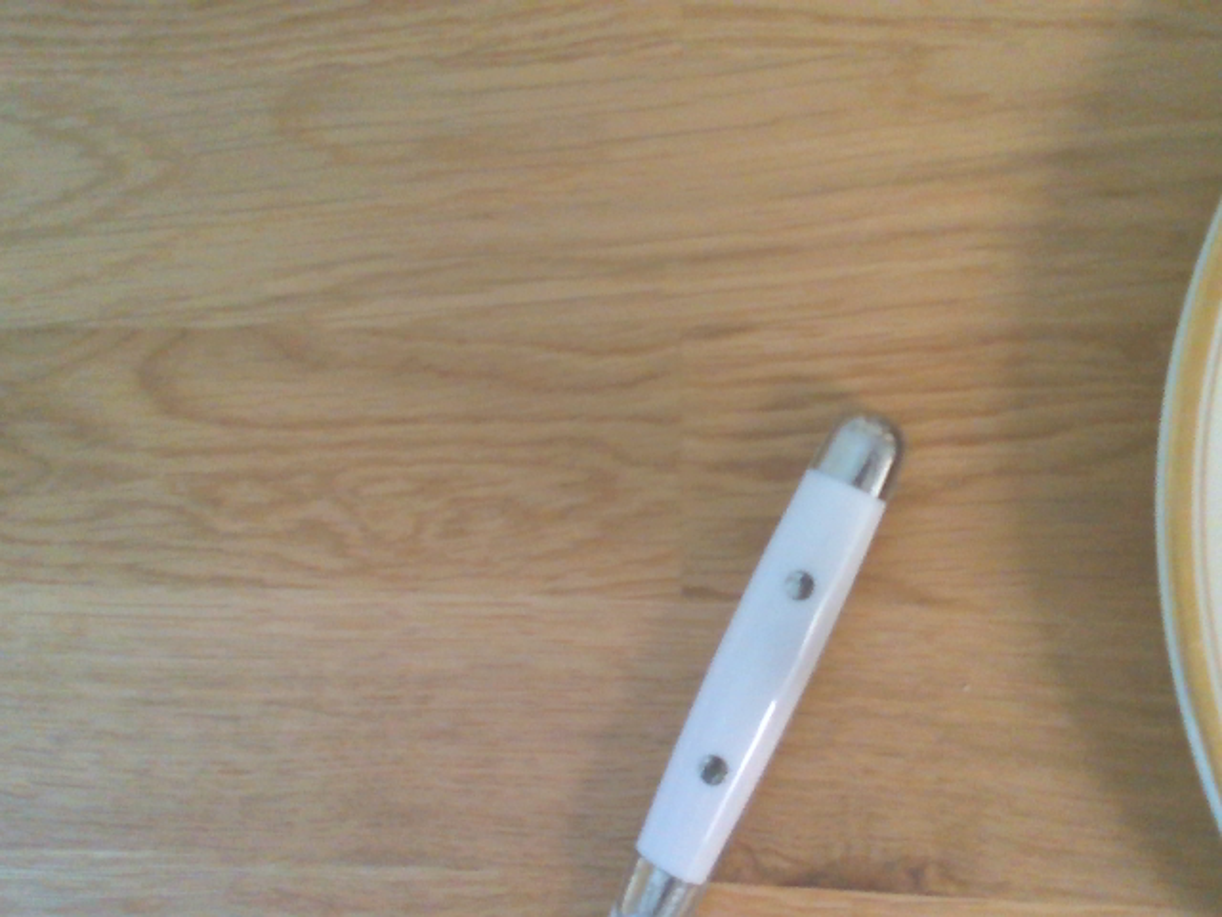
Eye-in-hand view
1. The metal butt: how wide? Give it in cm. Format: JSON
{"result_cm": 1.2}
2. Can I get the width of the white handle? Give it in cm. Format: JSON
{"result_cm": 1.5}
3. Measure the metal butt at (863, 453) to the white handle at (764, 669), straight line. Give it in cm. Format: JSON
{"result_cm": 3.9}
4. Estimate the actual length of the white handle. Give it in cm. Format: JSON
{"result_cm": 7.0}
